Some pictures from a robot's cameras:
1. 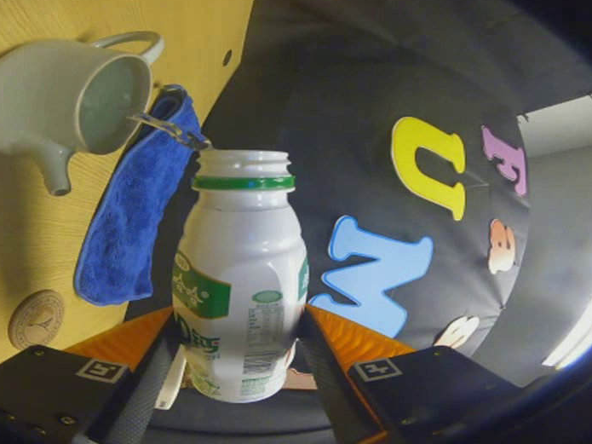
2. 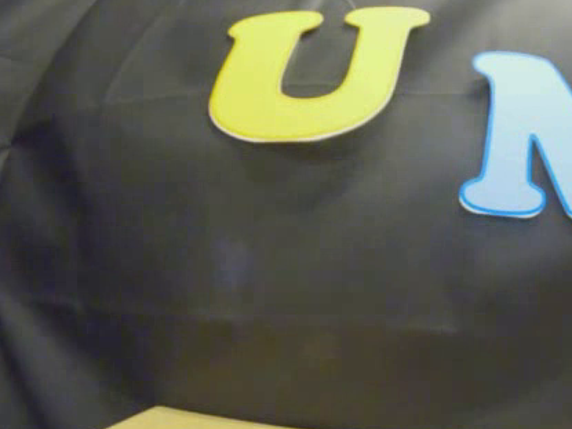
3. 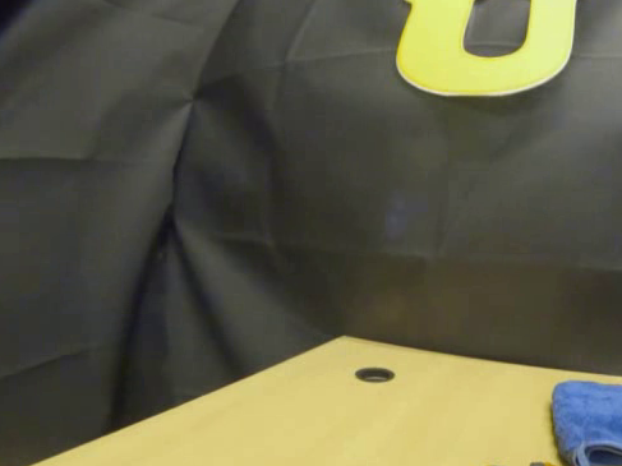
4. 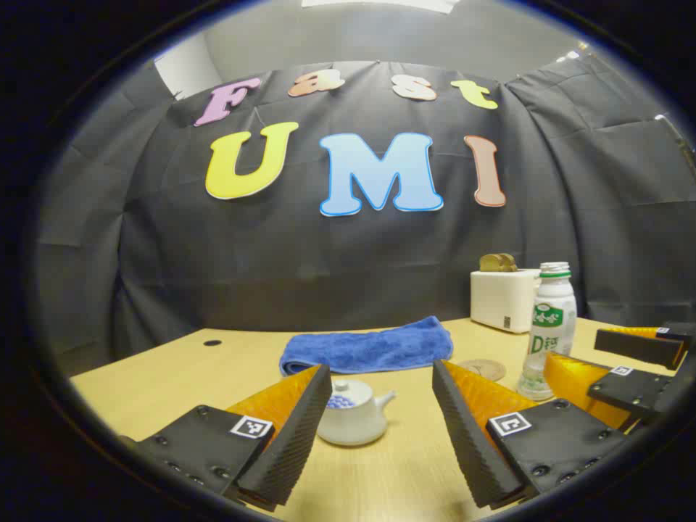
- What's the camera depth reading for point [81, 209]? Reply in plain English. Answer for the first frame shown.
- Its depth is about 191 mm.
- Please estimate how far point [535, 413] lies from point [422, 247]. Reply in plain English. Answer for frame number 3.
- About 375 mm apart.
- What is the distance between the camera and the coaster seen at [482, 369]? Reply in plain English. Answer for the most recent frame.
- Maybe 303 mm.
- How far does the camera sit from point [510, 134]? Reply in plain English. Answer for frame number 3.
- Point [510, 134] sits about 605 mm away.
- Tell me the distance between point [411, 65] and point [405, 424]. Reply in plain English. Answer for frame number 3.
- Roughly 667 mm in a straight line.
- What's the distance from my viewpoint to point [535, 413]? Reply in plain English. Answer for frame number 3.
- About 396 mm.
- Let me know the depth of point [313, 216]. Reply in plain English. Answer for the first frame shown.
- I'd estimate 593 mm.
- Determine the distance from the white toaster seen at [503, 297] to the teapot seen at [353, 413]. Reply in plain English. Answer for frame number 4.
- 488 mm
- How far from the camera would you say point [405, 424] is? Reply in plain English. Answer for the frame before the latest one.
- It's 408 mm away.
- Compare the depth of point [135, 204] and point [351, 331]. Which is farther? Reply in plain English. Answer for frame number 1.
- Point [135, 204] is more distant.
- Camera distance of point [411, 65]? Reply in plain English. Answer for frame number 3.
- I'd estimate 689 mm.
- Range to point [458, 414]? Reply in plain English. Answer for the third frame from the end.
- I'd say 549 mm.
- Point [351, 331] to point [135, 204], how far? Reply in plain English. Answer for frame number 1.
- Somewhere around 260 mm.
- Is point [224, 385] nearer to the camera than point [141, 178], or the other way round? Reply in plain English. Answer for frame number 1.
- Point [224, 385].
